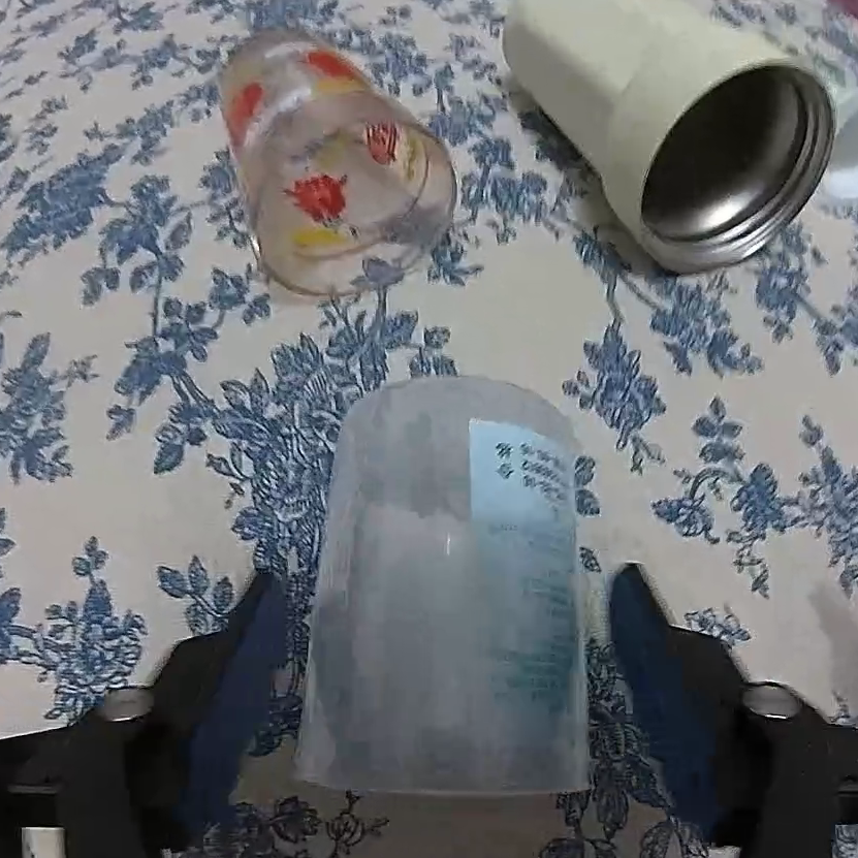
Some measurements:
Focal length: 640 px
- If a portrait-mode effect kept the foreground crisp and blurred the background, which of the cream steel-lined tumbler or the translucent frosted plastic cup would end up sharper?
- the translucent frosted plastic cup
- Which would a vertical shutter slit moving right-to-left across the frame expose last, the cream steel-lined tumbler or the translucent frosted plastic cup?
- the translucent frosted plastic cup
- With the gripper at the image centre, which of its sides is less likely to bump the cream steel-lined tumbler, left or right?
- left
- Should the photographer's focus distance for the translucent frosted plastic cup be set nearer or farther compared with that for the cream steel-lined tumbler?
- nearer
